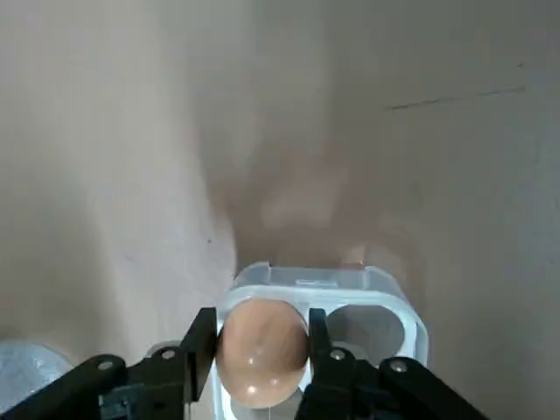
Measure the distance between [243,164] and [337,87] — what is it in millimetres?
60

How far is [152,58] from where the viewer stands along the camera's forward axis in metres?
0.167

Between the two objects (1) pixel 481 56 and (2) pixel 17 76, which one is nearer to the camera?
(1) pixel 481 56

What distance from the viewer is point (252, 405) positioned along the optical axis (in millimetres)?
139

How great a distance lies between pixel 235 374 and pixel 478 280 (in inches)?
5.35

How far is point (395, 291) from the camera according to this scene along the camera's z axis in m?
0.173

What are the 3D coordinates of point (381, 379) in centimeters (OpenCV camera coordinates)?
(3.0, 4.9, 10.1)

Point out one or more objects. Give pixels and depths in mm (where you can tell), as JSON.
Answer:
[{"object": "clear holder", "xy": [389, 318]}, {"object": "egg", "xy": [263, 351], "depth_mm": 136}]

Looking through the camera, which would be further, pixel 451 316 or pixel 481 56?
pixel 451 316

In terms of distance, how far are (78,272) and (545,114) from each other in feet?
0.869

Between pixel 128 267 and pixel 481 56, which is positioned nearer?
pixel 481 56

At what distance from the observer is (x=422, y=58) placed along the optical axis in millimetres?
155

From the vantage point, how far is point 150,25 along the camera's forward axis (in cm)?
16.3

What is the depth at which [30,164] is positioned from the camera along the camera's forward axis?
0.189 metres

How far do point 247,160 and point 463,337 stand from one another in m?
0.157

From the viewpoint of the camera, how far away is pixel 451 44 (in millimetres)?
152

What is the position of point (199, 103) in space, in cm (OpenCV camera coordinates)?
(-4.1, -5.6, 17.1)

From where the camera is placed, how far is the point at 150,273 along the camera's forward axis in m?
0.201
